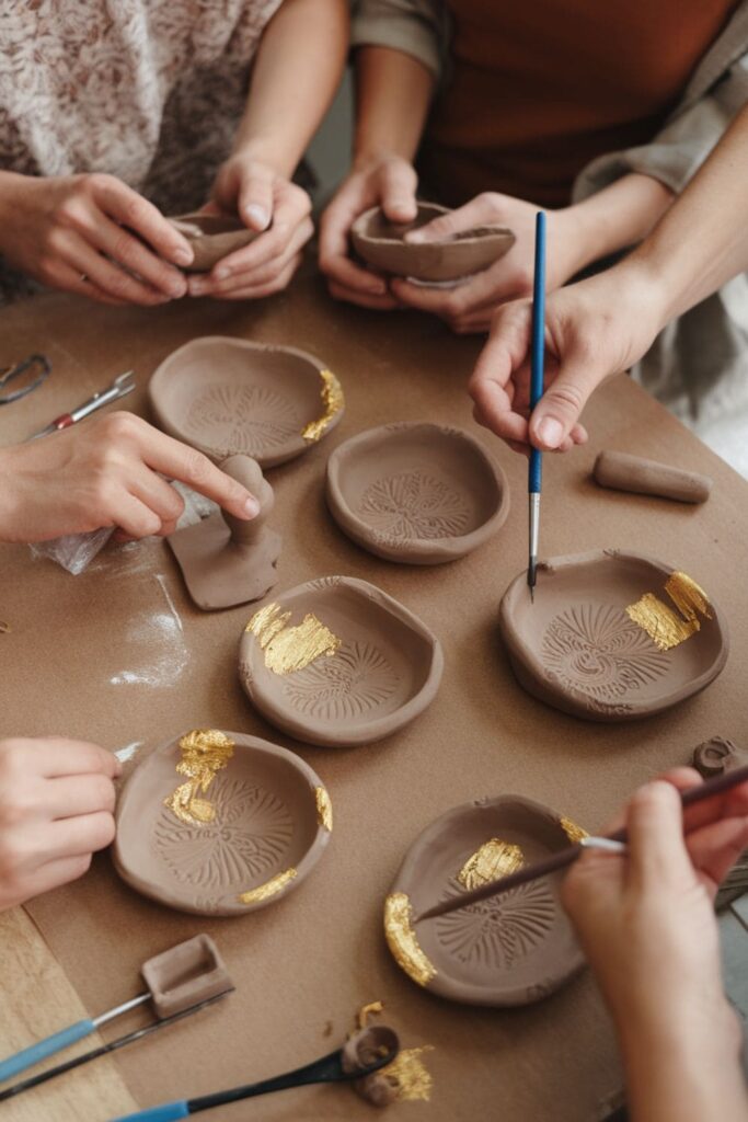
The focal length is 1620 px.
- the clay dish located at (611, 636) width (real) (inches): 3.9
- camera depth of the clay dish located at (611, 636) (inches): 27.6
